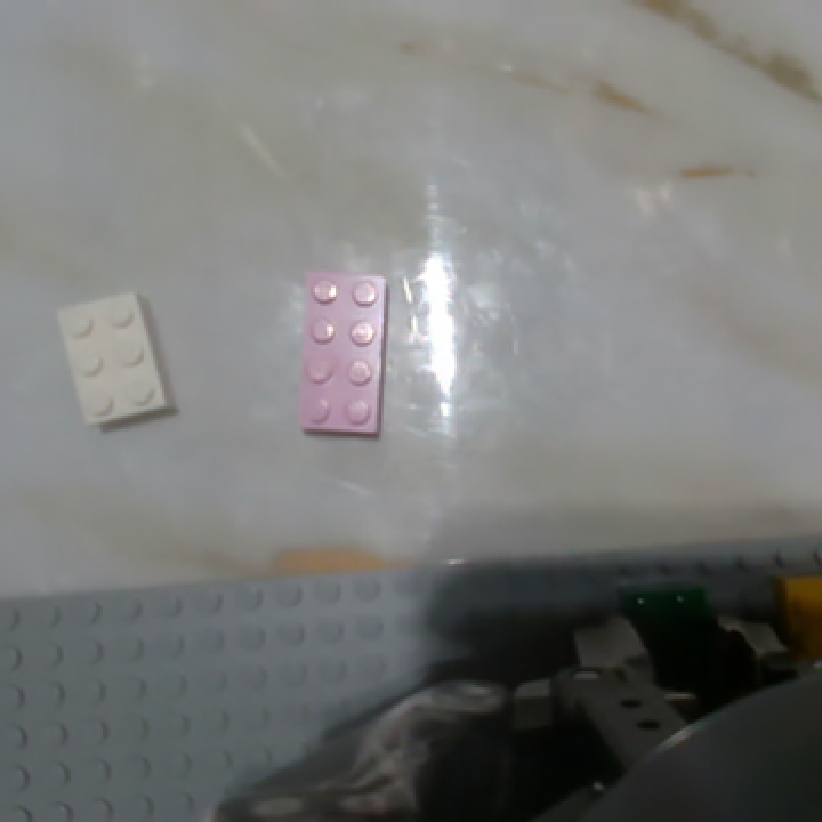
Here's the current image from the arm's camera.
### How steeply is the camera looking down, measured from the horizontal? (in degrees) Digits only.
86

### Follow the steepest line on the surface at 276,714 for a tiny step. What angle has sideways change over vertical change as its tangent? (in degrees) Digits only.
89

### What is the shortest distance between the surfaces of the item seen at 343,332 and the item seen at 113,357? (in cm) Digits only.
3

